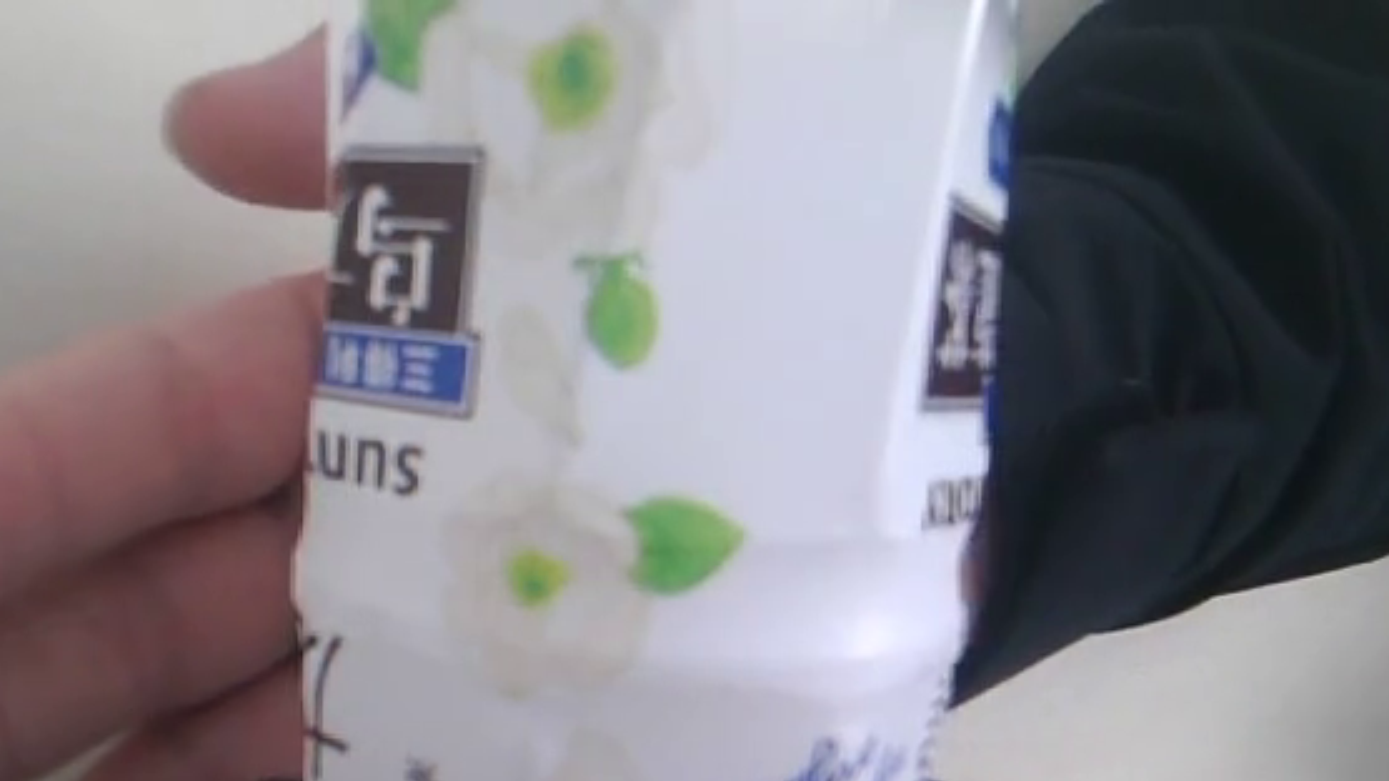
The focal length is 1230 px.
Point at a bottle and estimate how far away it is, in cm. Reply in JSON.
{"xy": [649, 444], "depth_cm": 8.2}
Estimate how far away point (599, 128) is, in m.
0.08
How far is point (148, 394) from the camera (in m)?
0.11
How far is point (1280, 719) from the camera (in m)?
0.37
